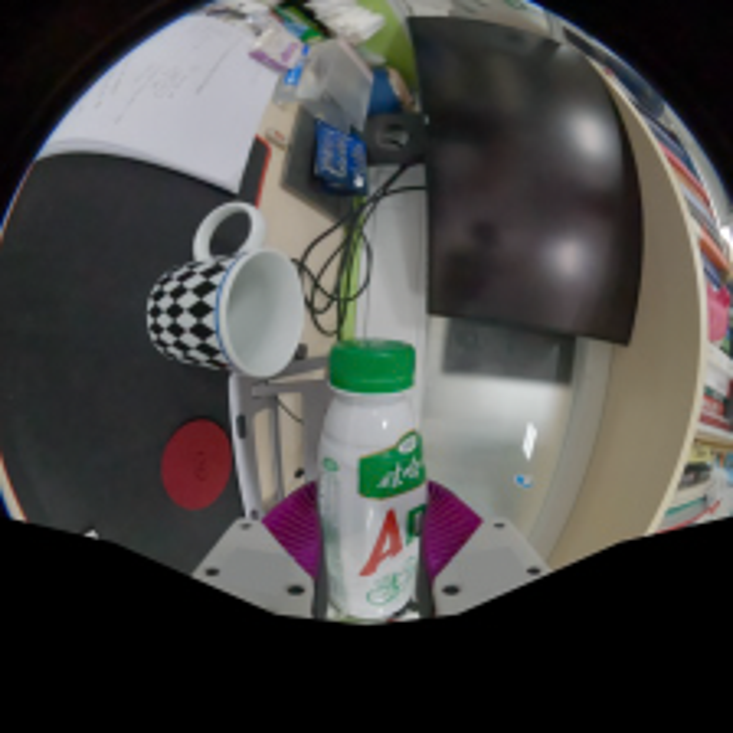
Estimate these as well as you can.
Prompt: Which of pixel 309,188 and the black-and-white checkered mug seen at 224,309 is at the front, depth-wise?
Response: The black-and-white checkered mug seen at 224,309

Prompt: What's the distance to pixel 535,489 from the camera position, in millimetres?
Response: ~415 millimeters

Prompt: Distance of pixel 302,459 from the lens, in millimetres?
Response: ~410 millimeters

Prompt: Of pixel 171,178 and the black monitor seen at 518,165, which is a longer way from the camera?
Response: The black monitor seen at 518,165

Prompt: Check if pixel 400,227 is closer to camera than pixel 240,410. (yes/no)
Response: No

